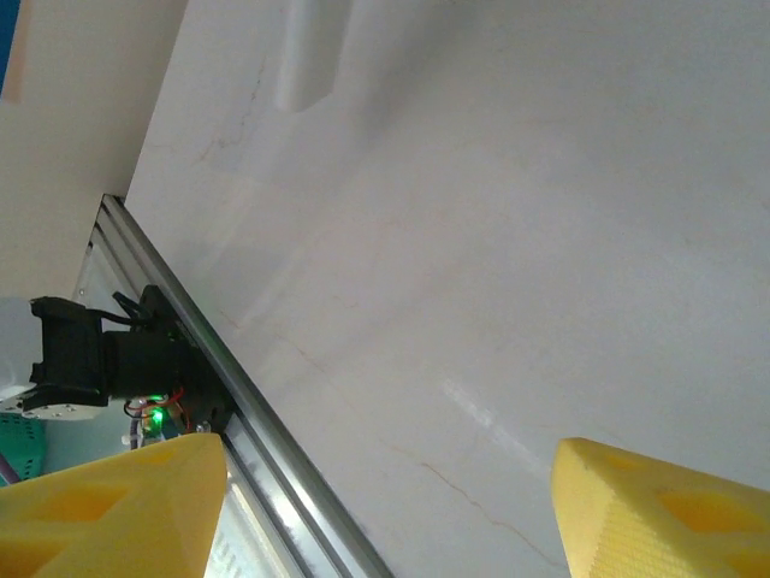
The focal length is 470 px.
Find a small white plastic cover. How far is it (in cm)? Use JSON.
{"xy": [19, 325], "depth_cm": 33.1}
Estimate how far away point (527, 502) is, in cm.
22.3
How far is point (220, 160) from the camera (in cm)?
44.1
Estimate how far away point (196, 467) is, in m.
0.080
